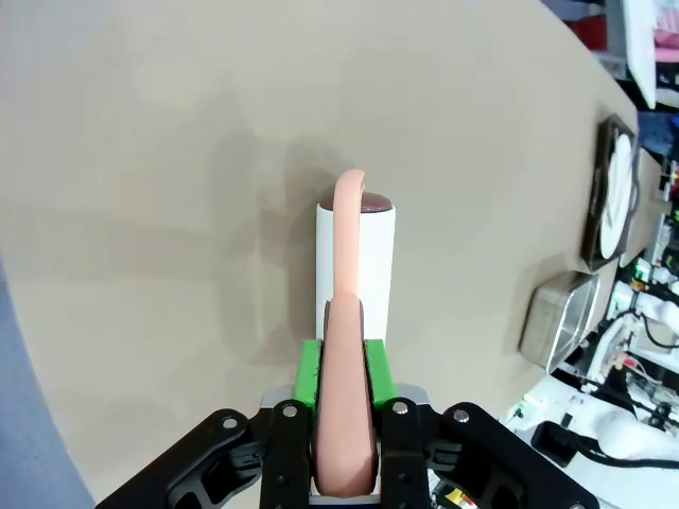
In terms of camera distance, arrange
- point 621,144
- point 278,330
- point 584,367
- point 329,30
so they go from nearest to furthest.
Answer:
point 329,30, point 278,330, point 621,144, point 584,367

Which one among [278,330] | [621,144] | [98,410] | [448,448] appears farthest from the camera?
[621,144]

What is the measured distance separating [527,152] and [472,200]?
0.381ft

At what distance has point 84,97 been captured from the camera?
0.131 meters

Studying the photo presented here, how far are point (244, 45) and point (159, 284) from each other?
0.128 meters

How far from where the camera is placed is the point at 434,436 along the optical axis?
100 mm

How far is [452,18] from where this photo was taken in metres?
0.249

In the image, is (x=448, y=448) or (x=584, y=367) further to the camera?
(x=584, y=367)

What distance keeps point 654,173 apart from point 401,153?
2.486 m

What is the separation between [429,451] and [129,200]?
15.9 cm

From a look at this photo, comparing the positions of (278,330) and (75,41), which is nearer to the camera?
(75,41)

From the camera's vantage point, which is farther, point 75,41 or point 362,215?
point 362,215

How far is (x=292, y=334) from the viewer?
0.241 metres

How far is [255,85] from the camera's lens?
180mm

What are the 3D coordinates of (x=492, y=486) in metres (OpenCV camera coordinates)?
(0.041, 0.060, 0.084)

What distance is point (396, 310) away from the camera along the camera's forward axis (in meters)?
0.298

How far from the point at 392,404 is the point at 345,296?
5.7cm

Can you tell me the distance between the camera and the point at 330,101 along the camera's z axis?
8.24 inches

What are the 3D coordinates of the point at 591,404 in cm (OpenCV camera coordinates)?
(66.9, 38.2, 81.6)

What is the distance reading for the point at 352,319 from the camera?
143mm

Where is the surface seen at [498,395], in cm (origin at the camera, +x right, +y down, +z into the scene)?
(23.3, 19.7, 50.8)

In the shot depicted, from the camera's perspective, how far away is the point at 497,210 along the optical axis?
1.162ft

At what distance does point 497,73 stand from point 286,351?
0.294 meters
